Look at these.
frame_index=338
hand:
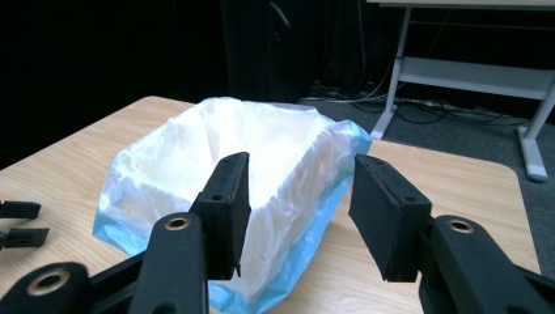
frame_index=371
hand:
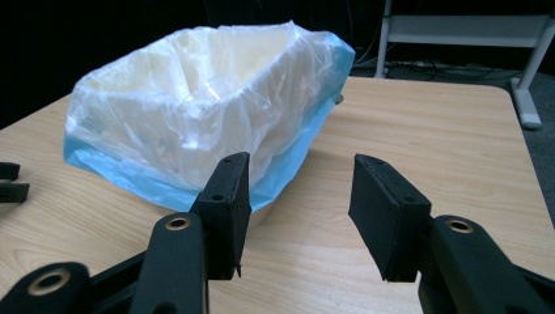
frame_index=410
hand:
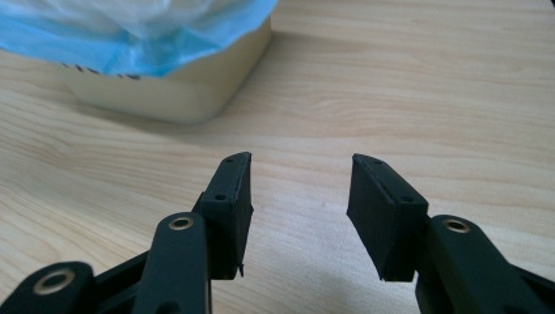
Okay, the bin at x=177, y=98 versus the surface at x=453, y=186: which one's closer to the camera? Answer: surface at x=453, y=186
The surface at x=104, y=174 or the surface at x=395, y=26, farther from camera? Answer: surface at x=395, y=26
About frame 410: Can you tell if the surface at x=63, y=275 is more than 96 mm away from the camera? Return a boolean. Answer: False
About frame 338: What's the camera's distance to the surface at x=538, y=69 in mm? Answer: 1414
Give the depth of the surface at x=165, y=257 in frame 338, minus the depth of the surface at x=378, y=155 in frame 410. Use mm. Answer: -117
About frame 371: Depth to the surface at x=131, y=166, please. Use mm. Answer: 230
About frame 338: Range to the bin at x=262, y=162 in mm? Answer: 346
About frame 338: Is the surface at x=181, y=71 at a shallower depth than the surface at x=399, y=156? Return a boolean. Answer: False
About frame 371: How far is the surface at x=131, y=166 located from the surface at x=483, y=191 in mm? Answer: 328
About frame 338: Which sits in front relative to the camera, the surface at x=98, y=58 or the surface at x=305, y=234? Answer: surface at x=305, y=234
